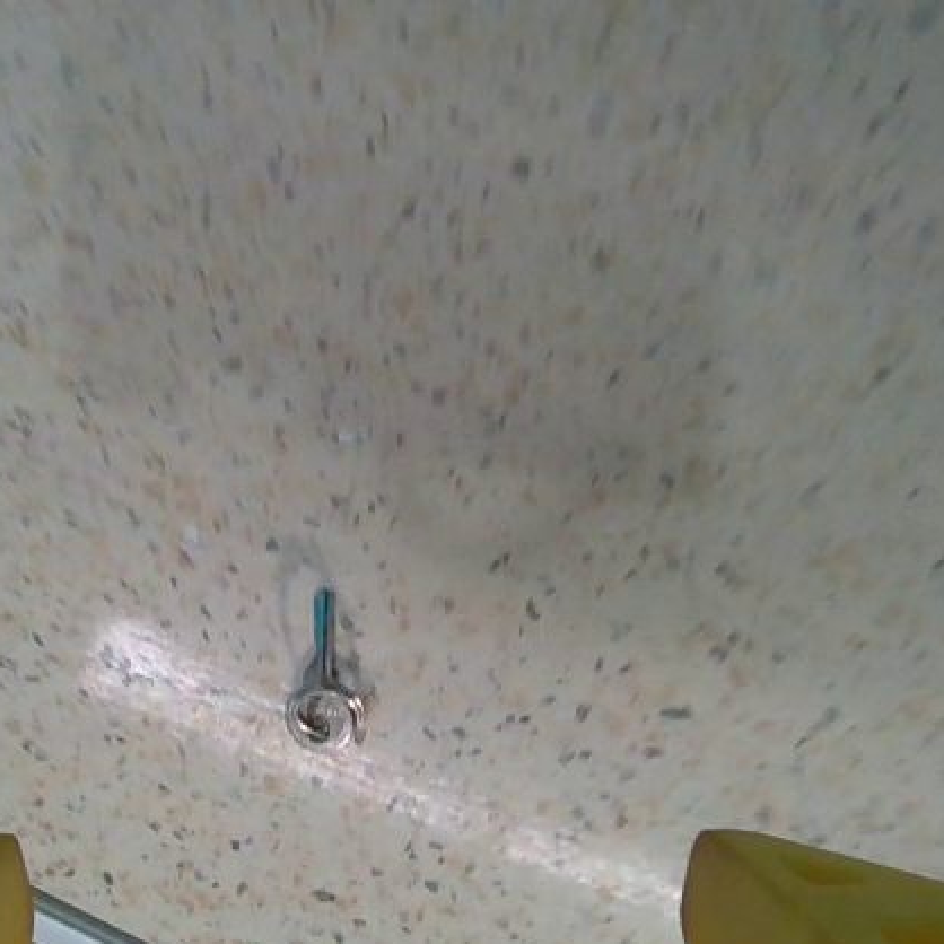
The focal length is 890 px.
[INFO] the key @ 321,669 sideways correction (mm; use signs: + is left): +6
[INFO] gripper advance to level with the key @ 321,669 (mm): 91
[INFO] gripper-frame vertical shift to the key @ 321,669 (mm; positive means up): -34
